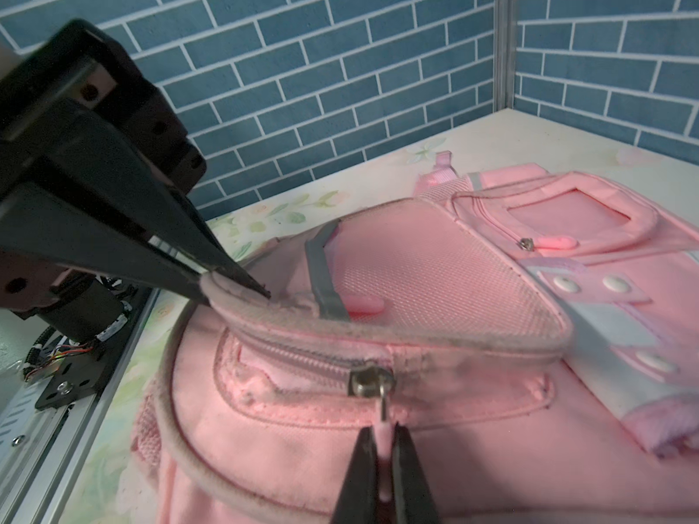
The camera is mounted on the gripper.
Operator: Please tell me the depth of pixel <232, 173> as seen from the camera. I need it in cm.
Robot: 65.5cm
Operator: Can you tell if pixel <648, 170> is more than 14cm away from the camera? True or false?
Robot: True
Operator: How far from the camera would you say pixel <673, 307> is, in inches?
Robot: 5.2in
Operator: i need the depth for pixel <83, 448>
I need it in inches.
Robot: 11.7in
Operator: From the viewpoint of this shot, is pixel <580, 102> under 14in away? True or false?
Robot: False
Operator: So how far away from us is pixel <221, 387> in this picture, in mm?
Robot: 121mm
